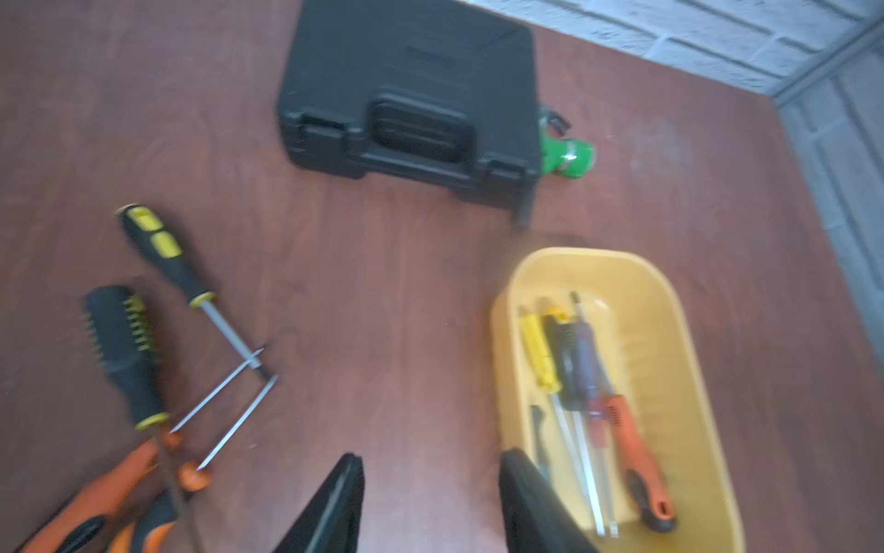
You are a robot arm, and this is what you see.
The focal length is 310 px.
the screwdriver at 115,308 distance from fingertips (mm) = 246
